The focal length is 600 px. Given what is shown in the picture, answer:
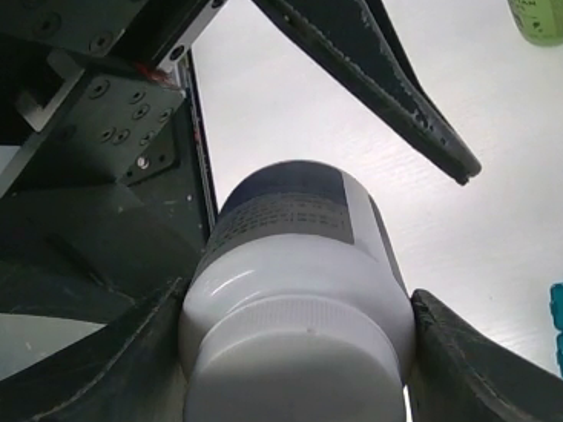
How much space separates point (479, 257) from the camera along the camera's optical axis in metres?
0.40

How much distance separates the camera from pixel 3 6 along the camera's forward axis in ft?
0.35

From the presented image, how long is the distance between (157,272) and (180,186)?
383 mm

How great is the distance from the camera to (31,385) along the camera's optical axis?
84mm

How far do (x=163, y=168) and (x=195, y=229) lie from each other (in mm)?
70

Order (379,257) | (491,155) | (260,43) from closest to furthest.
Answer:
1. (379,257)
2. (491,155)
3. (260,43)

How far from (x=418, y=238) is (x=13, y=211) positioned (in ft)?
1.06

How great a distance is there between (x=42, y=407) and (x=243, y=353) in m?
0.03

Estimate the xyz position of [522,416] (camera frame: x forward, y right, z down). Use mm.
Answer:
(69, 28, 24)

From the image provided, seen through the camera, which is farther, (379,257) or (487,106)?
(487,106)

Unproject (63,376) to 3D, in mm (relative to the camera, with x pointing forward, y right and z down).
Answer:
(88, -32, 24)

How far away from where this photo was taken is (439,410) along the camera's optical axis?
104mm

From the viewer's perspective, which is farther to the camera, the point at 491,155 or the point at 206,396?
the point at 491,155

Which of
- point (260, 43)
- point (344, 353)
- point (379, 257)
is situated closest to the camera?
point (344, 353)

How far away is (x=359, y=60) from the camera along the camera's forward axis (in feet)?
0.43

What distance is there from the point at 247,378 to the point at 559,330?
308mm

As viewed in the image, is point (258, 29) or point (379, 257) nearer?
point (379, 257)

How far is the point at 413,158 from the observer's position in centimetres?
44.2

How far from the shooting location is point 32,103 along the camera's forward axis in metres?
0.15

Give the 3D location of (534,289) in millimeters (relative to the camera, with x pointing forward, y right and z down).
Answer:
(380, 164, 51)

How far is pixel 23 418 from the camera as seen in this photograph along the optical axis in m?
0.07

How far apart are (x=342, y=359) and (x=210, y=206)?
0.44 metres

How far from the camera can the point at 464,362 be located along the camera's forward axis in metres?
0.09
